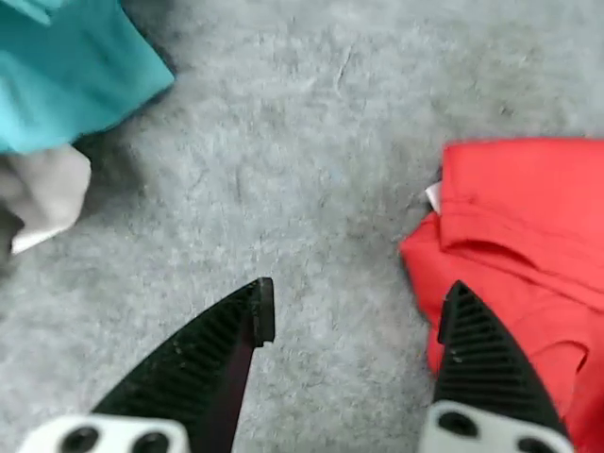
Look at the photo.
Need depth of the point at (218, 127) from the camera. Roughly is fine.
0.19 m

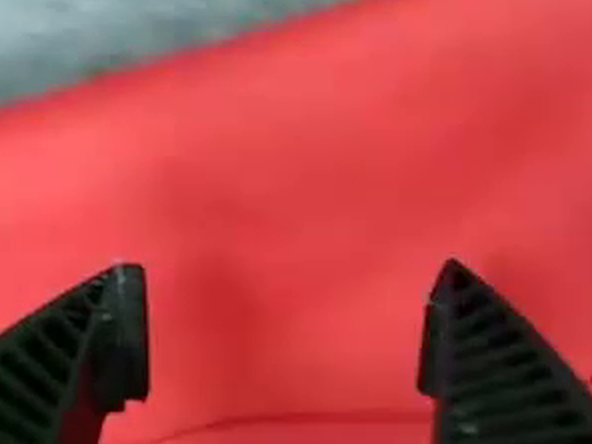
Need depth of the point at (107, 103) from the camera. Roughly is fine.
0.16 m

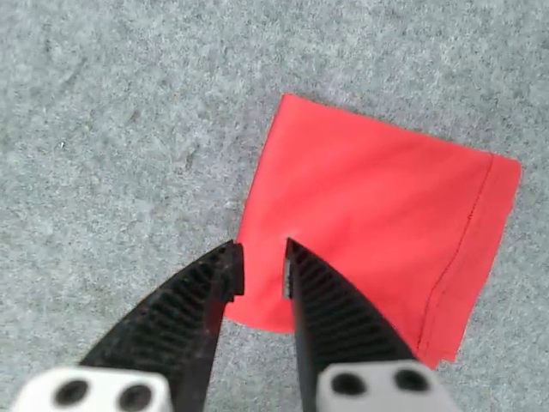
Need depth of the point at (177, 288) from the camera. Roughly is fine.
0.11 m

